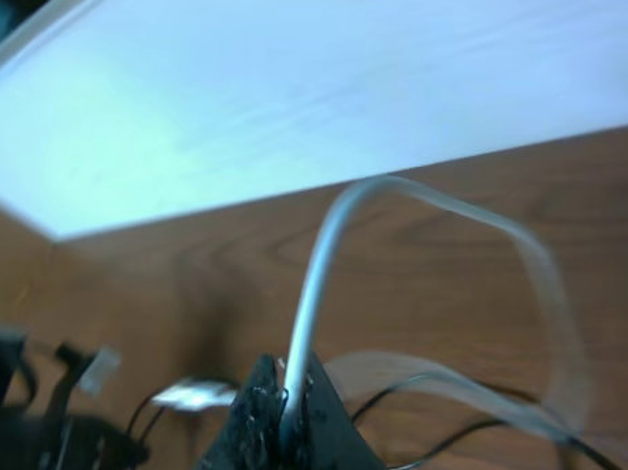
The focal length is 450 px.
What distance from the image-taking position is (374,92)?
19.47 inches

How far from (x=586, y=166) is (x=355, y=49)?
25.9 centimetres

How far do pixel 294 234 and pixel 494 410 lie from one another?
0.337m

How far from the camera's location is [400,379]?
43.9cm

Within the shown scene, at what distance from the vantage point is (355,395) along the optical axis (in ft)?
1.481

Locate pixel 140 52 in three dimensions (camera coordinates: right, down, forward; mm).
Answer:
(-207, -218, 510)

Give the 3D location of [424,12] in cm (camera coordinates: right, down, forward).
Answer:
(9.9, -20.1, 41.0)

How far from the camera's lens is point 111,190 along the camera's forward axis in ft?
2.621

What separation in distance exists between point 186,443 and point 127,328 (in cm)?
25.9

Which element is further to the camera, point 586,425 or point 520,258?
point 520,258

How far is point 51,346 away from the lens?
79.9 cm

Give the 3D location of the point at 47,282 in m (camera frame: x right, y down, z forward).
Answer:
(-0.609, 0.108, 0.958)

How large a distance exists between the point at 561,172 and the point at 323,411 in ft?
1.603

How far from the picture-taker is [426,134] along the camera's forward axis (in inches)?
20.84

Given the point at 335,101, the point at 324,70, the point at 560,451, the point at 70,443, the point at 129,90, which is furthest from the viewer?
the point at 129,90

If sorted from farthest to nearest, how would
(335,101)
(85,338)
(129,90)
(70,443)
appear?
(85,338), (129,90), (335,101), (70,443)

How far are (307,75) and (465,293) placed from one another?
0.285 metres

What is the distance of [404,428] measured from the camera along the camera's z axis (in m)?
0.411

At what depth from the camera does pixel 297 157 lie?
0.610 metres

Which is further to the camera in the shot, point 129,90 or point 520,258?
point 129,90

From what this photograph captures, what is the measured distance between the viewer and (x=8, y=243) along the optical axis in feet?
3.155

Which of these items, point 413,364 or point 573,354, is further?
point 413,364

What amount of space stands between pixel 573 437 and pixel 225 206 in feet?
1.875
